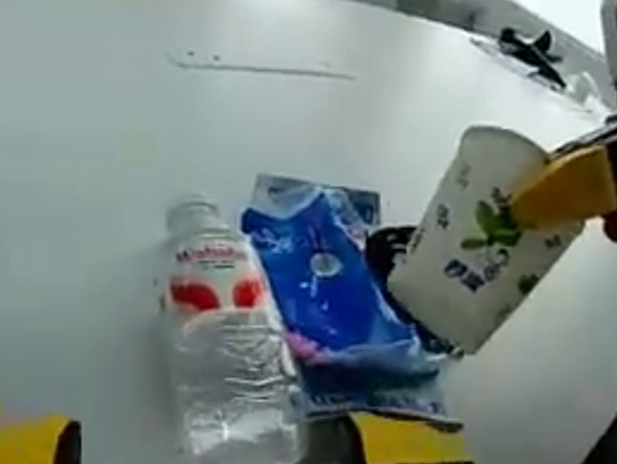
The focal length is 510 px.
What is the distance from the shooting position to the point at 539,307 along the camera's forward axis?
1.360 feet

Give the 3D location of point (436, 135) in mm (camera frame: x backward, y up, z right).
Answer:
(-657, 126, 175)

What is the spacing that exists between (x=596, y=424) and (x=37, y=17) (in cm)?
77.1

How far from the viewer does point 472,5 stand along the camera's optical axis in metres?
2.719

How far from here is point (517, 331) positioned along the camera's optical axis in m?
0.377

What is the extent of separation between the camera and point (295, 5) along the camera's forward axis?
1.058 meters

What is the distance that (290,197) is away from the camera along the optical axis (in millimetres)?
348

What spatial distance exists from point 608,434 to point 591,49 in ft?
8.467

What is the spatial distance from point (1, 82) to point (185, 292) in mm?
342

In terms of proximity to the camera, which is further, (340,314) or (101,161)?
(101,161)

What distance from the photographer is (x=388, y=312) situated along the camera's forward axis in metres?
0.284

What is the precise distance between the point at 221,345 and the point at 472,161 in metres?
0.133

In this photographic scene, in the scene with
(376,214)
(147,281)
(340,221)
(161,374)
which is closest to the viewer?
(161,374)

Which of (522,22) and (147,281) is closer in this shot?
(147,281)

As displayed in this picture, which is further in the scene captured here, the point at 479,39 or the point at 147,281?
the point at 479,39

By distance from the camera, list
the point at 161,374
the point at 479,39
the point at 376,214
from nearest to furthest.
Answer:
1. the point at 161,374
2. the point at 376,214
3. the point at 479,39

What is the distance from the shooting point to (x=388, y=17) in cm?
134.0

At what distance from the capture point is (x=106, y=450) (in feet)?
0.648

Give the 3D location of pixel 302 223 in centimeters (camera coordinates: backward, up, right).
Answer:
(-33.5, 0.6, -0.4)

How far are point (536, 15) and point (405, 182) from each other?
2.559m

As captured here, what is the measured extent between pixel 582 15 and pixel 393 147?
2451mm

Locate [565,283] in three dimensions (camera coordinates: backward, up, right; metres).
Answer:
(-0.466, -0.054, 0.265)

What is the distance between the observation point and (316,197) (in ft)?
1.083
